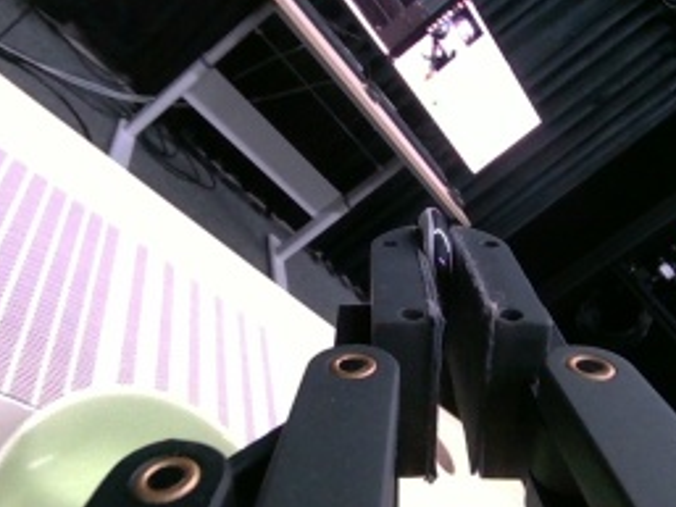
Operator: Check whether the distance from the camera to the bowl located at <64, 461> is below 8 cm.
Robot: no
Operator: From the camera, how far is point <272, 174>?
Robot: 217.4 cm
Operator: Find the distance between point <306, 261> and the camera.
Robot: 263.4 cm
Operator: How far away from the viewer does point <48, 432> sit?
Robot: 17.6 cm
